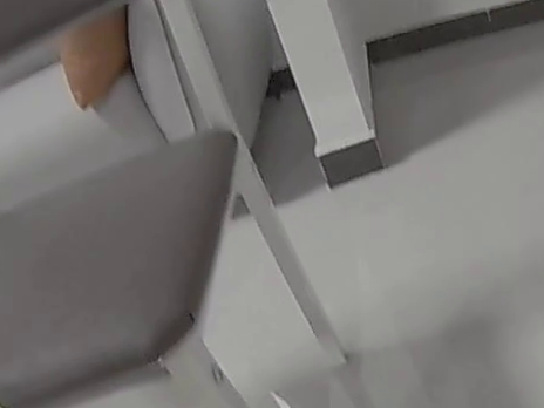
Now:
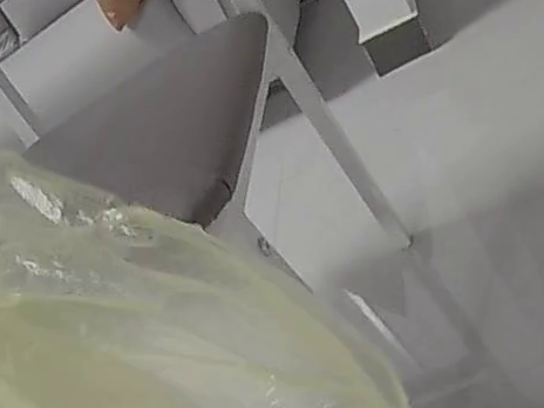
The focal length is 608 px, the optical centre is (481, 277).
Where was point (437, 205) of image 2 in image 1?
[375, 327]
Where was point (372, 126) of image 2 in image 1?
[317, 236]
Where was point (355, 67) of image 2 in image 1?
[307, 175]
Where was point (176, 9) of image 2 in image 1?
[144, 102]
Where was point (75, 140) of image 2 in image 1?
[34, 232]
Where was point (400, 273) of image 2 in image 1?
[328, 384]
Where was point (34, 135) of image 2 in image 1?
out of view
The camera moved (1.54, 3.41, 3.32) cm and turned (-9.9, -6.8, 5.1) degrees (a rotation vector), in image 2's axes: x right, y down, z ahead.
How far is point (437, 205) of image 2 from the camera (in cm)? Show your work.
Match in image 1: (375, 327)
Lens distortion: small
Without the rotation = (375, 327) rotated by (9.9, 6.8, -5.1) degrees = (448, 228)
Parallax in y = 228 - 205 = 23 px
Pixels from centre = 228 - 277 = -49 px
Depth = (focal length · move down - pixels from centre · move ahead) / parallax = (608 · 3.41 - (-49) · 3.32) / 23 = (2073.28 - (-162.68)) / 23 = 2235.96 / 23 = 97.2 cm
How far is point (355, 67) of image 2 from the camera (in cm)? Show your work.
Match in image 1: (307, 175)
Lens distortion: too large to triangulate
Estimated depth ≈ 140.5 cm
